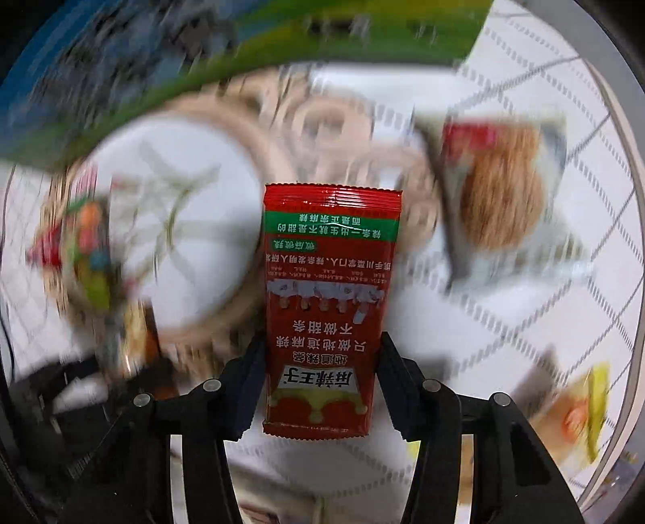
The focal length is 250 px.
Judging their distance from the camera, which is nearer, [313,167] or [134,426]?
[134,426]

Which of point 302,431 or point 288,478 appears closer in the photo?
point 302,431

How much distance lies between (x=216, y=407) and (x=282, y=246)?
0.205 feet

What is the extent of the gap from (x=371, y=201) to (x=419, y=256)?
35 mm

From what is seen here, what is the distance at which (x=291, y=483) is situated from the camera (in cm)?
13.3

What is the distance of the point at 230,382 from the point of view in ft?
0.26

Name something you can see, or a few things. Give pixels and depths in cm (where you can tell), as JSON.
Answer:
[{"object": "red spicy-strip packet", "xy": [329, 306], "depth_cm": 9.6}, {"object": "yellow packet", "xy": [585, 415]}]

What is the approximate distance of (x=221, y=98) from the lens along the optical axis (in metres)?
0.10

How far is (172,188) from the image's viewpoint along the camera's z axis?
0.359 feet

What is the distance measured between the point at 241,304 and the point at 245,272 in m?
0.02

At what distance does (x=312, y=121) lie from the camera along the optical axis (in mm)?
97

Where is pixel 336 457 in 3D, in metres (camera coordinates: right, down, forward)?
(0.010, 0.119, 0.128)

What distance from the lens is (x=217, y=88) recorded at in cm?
9.9

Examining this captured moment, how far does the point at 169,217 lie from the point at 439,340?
0.15m

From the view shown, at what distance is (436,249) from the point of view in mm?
101

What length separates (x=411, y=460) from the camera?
11.9 cm

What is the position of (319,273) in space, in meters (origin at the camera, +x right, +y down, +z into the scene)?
(-0.001, 0.000, 0.092)

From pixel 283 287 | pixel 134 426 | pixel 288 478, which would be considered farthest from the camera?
pixel 288 478
